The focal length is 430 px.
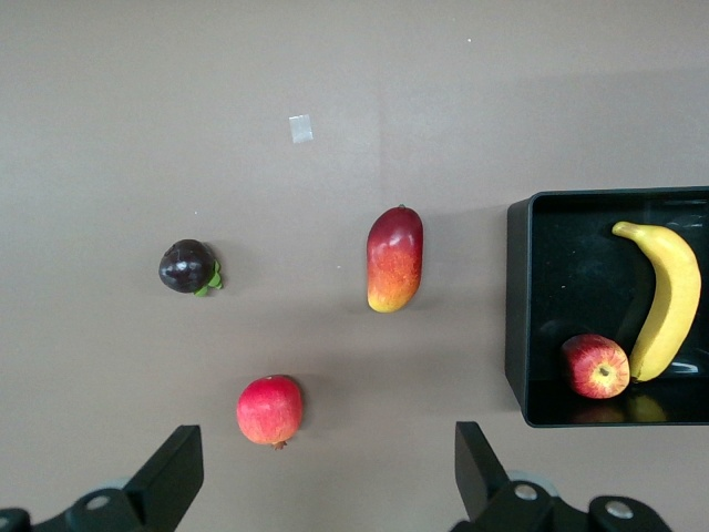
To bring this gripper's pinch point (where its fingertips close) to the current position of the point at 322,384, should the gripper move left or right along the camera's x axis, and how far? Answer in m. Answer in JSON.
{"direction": "left", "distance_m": 0.034}

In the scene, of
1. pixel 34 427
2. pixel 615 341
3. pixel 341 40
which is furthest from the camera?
pixel 34 427

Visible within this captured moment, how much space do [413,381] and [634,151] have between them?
0.375 meters

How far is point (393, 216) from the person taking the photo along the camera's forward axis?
0.468 meters

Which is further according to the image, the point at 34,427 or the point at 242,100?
the point at 34,427

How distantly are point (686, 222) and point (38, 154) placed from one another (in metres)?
0.778

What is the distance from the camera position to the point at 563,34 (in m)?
0.473

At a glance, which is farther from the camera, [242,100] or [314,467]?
[314,467]

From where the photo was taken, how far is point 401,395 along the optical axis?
0.543 meters

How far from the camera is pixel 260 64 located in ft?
1.607

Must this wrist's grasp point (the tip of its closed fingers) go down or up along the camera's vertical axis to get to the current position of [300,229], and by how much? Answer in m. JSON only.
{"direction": "up", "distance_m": 0.111}

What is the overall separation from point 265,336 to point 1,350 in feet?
1.145

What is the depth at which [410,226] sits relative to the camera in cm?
46.4

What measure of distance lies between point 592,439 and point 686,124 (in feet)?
1.295

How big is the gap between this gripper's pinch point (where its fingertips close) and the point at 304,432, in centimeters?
42.3

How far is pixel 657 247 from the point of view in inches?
18.91

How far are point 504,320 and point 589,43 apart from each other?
1.076ft

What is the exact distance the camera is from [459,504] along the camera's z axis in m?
0.566

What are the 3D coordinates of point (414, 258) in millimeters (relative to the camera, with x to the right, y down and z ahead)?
(62, -13, 469)

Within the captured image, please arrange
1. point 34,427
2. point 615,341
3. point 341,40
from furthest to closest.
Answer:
point 34,427 > point 615,341 > point 341,40

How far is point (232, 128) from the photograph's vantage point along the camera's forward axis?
50.1 centimetres

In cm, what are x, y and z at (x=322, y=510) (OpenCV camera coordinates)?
(-4.7, 32.2, 57.4)

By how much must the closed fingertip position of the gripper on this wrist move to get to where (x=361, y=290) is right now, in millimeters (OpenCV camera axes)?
(15, -38, 360)

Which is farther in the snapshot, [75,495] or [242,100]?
[75,495]

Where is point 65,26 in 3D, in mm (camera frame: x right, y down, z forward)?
(-336, -282, 491)

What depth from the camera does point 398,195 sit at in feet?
1.660

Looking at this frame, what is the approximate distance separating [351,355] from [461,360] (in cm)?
13.7
